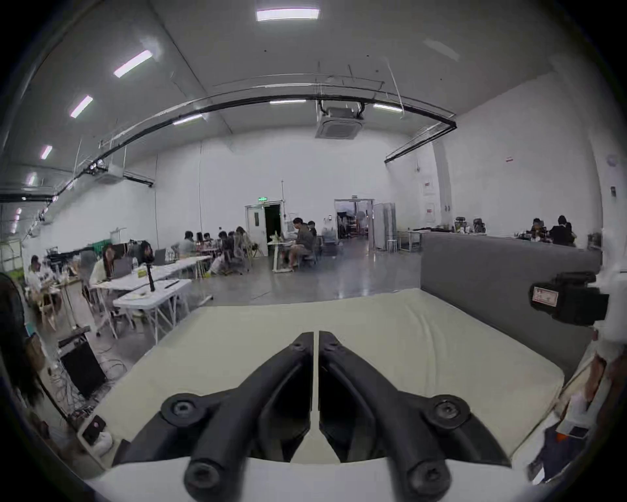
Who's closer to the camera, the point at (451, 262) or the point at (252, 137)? The point at (451, 262).
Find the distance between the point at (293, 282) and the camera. 3.75 meters.
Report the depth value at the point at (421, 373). 0.57 meters.
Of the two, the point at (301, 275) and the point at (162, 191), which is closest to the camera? The point at (301, 275).
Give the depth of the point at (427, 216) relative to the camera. 7.06 meters.
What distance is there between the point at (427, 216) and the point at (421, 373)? 8.18 meters.
